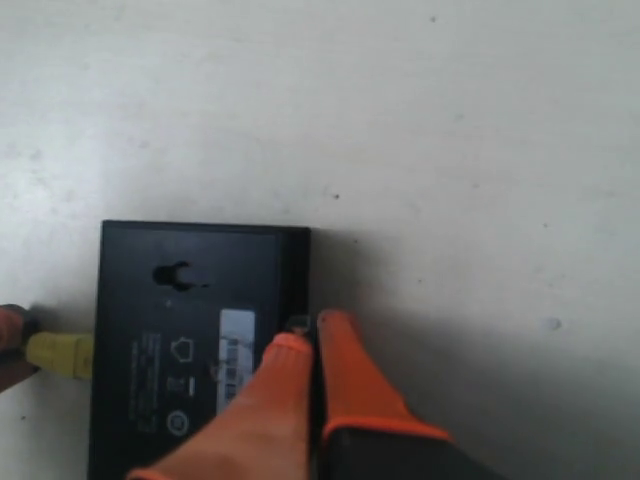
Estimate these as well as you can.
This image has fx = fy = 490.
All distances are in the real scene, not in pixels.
**Question:** How long would a straight line from the spot at (483, 447) to the spot at (456, 34) be?
**Answer:** 4.1 inches

**Question:** How far do you reckon the spot at (374, 335) is from the spot at (281, 283)?
**Answer:** 1.4 inches

**Question:** Could you estimate how far the spot at (629, 163) is from the camera?
**Answer:** 4.6 inches

**Question:** Camera-to-spot at (483, 447) range?
**Answer:** 4.9 inches

**Question:** What is the depth value of the spot at (33, 231)?
**Answer:** 6.7 inches

**Question:** So how far away from us is the spot at (281, 283) in this picture?
**Answer:** 4.4 inches

**Question:** Range to the spot at (374, 335)?
**Answer:** 5.2 inches

